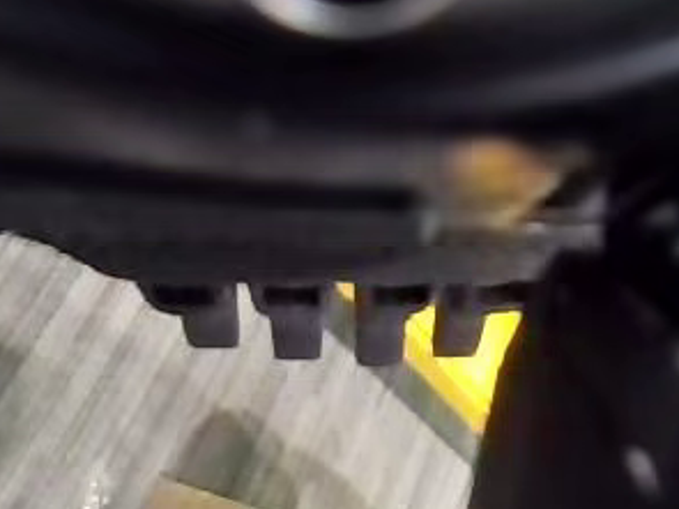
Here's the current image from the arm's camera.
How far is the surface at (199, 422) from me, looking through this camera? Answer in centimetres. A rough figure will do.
Approximately 82 cm.
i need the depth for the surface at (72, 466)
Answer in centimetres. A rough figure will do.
Maybe 71 cm.
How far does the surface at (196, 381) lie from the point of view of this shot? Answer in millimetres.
Roughly 817 mm from the viewpoint.
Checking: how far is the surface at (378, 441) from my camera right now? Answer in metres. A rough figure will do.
Its depth is about 1.06 m.
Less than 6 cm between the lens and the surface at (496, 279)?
no
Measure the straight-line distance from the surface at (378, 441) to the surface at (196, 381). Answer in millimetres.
About 369 mm, straight-line.
